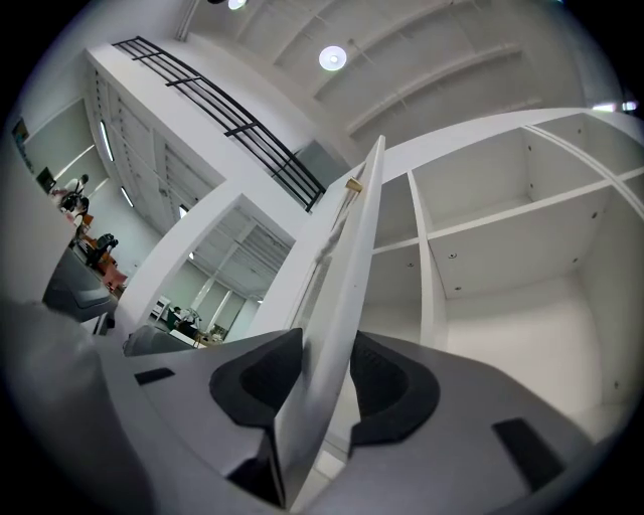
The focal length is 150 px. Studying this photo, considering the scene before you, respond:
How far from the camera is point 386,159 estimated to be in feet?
4.641

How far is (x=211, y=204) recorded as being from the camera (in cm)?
115.8

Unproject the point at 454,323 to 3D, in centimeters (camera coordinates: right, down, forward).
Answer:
(32.4, 16.9, 28.7)

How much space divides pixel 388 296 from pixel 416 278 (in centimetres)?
12.6

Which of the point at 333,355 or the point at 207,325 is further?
the point at 207,325

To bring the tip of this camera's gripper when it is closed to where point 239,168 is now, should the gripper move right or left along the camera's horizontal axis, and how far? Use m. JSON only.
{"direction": "left", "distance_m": 0.891}

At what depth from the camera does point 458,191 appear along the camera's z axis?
0.383 m

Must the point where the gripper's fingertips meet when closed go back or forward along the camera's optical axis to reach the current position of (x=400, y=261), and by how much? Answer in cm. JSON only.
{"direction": "forward", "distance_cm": 18.1}

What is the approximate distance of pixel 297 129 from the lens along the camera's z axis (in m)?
2.872

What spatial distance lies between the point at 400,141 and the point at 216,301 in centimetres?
869.1

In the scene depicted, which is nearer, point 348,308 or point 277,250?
point 348,308

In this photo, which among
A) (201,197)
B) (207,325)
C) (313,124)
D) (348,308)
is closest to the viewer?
(348,308)

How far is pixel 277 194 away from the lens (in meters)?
1.685

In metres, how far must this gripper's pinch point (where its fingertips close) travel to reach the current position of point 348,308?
0.029

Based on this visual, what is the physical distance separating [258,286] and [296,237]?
388.4 centimetres

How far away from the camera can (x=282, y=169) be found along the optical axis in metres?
2.105

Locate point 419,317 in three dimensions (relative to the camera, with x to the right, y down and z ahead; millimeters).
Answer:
(266, 173, 363)

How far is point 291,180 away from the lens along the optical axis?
2.229 meters

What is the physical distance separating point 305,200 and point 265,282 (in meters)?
2.951

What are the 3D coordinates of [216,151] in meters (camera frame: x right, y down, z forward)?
(-1.123, -1.099, 1.232)

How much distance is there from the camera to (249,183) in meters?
1.452

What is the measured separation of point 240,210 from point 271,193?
1.909 feet

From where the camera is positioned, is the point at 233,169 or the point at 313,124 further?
the point at 313,124

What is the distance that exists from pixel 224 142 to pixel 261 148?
707 millimetres

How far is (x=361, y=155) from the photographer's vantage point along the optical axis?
4093 mm

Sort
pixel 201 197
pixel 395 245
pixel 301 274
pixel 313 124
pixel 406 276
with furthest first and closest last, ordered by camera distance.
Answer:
pixel 313 124
pixel 201 197
pixel 301 274
pixel 406 276
pixel 395 245

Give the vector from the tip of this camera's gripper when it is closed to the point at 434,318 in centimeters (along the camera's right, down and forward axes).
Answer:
(14.5, 2.6, 5.0)
